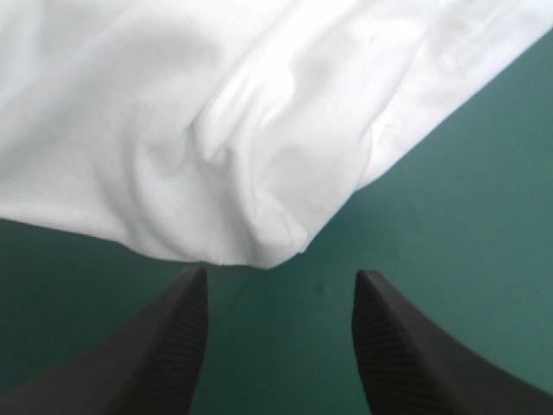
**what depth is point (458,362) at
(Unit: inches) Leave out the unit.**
3.0

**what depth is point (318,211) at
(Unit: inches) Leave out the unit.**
7.7

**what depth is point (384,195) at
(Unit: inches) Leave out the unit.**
7.7

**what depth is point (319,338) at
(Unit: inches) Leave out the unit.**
7.9

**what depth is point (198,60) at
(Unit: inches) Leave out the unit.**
7.6

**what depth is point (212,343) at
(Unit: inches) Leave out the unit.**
8.0

